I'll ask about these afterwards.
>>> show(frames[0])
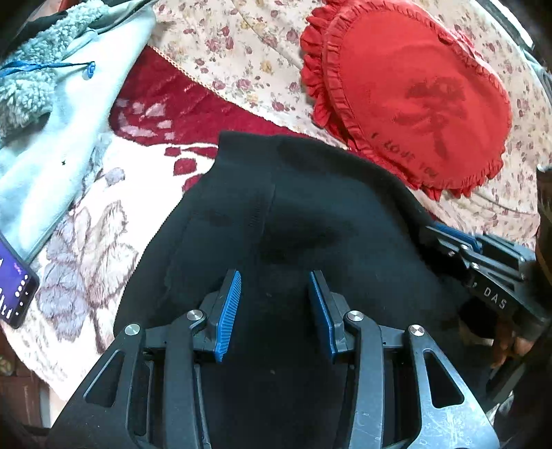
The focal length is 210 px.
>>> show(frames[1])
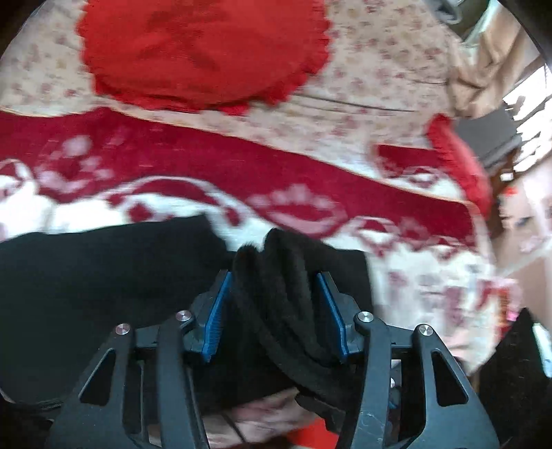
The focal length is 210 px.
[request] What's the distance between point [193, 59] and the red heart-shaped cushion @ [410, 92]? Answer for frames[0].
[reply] roughly 358 mm
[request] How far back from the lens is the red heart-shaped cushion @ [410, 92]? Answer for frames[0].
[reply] roughly 200 mm
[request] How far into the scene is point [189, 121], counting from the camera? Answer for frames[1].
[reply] roughly 267 mm
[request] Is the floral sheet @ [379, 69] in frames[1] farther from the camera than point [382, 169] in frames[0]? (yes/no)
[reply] yes
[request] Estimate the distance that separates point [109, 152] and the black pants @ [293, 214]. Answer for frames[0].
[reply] roughly 204 mm
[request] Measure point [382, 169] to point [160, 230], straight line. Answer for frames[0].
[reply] roughly 191 mm
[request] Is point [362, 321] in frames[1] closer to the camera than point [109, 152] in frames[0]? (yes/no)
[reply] yes
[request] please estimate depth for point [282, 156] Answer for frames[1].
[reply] roughly 277 mm
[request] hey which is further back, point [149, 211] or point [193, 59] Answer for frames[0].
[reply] point [193, 59]
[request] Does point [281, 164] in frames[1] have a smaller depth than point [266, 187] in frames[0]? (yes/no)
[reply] no
